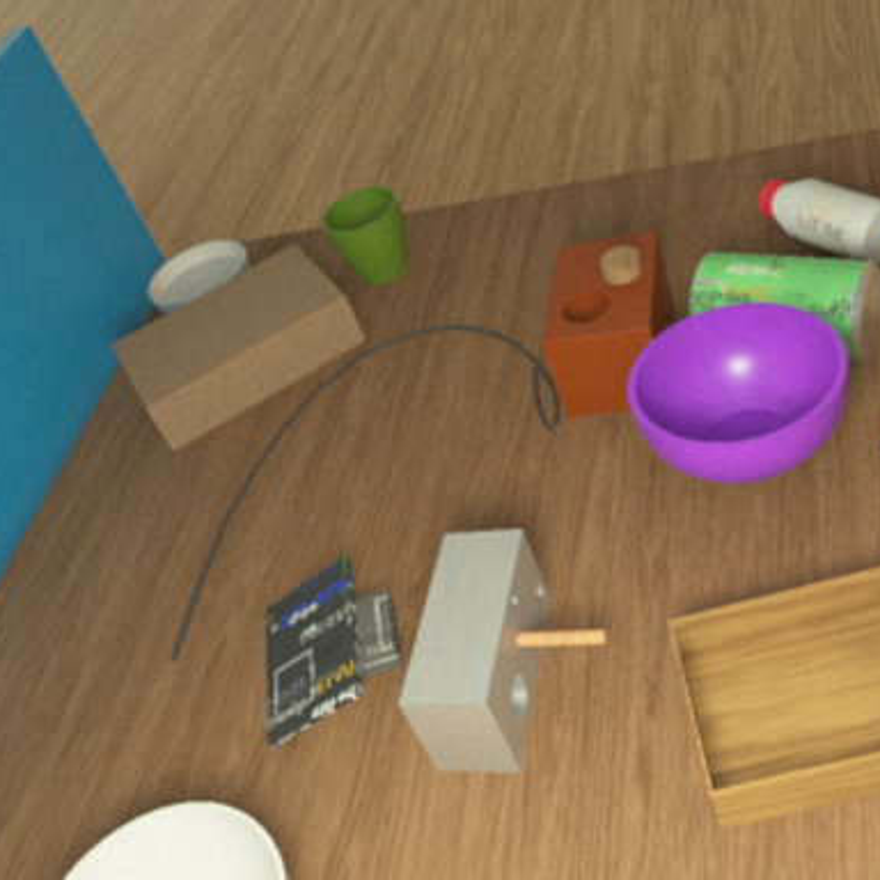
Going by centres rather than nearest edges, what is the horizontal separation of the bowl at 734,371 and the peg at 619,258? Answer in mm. 141 millimeters
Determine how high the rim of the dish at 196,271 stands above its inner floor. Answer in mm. 16 millimeters
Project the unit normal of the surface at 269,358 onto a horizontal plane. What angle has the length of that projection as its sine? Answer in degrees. 90 deg
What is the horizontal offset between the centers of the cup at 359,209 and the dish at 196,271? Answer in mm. 195 millimeters
